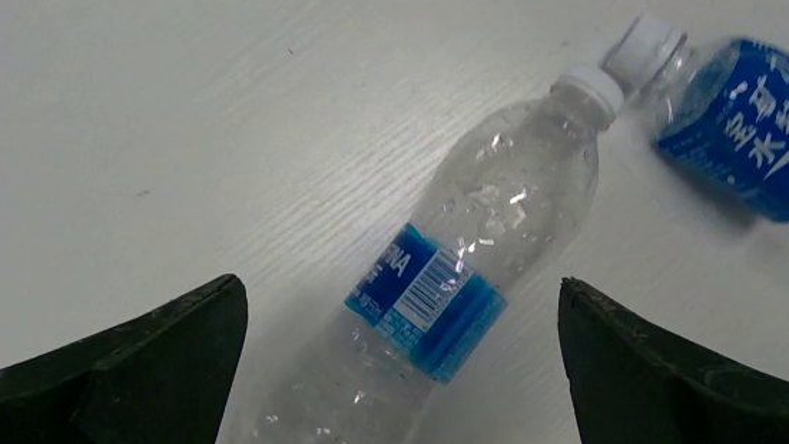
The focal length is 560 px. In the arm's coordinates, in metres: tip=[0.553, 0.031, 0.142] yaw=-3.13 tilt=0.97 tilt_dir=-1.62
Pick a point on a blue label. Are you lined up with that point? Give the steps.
Blue label: pixel (420, 295)
Where the gripper would land, going straight down: (392, 283)
Gap right in the image ≈ 0.010 m
Gap up in the image ≈ -0.005 m
Image right, in the arm's axes = (cos(yaw), sin(yaw)) = (cos(-3.13), sin(-3.13)) = (-1.000, -0.012)
Image up, in the arm's axes = (-sin(yaw), cos(yaw)) = (0.012, -1.000)
Move = gap right × image right + gap up × image up = 0.010 × (-1.000, -0.012) + (-0.005) × (0.012, -1.000) = (-0.010, 0.005) m
Goal = tip + move = (0.553, 0.031) + (-0.010, 0.005) = (0.543, 0.036) m
Length of the move = √((-0.010)² + 0.005²) = 0.011 m
Lined up (within 0.02 m)? 0.011 < 0.02, so yes
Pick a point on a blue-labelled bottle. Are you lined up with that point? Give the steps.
Blue-labelled bottle: pixel (506, 202)
Where the gripper would land, going straight down: (392, 283)
Gap right in the image ≈ 0.048 m
Gap up in the image ≈ 0.034 m
Image right, in the arm's axes = (cos(yaw), sin(yaw)) = (cos(-3.13), sin(-3.13)) = (-1.000, -0.012)
Image up, in the arm's axes = (-sin(yaw), cos(yaw)) = (0.012, -1.000)
Move = gap right × image right + gap up × image up = 0.048 × (-1.000, -0.012) + 0.034 × (0.012, -1.000) = (-0.048, -0.035) m
Goal = tip + move = (0.553, 0.031) + (-0.048, -0.035) = (0.505, -0.004) m
Length of the move = √((-0.048)² + (-0.035)²) = 0.059 m
Lined up (within 0.02 m)? 0.059 ≥ 0.02, so no
